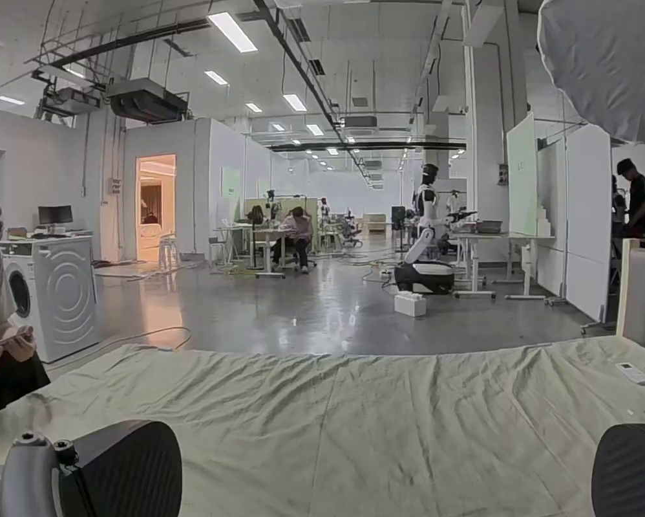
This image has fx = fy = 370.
<question>Could you estimate how far the spot at (342, 314) is from the camera?
[1] 12.85 m
[2] 6.75 m
[3] 3.55 m</question>
<answer>3</answer>
<question>Distance of the spot at (200, 161) from the lens?
[1] 7.17 m
[2] 11.15 m</question>
<answer>1</answer>
<question>Tell me how far into the scene the spot at (172, 208) sits, measured from the camera.
[1] 4.97 m
[2] 3.33 m
[3] 7.42 m</question>
<answer>3</answer>
